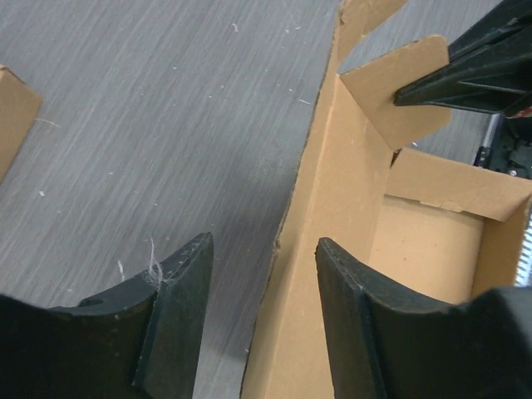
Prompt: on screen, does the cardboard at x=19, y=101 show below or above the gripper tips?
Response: The cardboard at x=19, y=101 appears above the gripper tips in the photo.

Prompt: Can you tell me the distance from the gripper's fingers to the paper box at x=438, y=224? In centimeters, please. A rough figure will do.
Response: From the fingertips, the distance to the paper box at x=438, y=224 comes to 36 centimetres.

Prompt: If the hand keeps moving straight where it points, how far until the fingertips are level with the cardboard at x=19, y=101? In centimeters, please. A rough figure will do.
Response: Along the gripper's pointing direction, the cardboard at x=19, y=101 lies ahead of the fingertips by 22 centimetres.

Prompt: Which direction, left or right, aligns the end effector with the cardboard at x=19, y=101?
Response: With respect to the fingers, the cardboard at x=19, y=101 is located on the left.

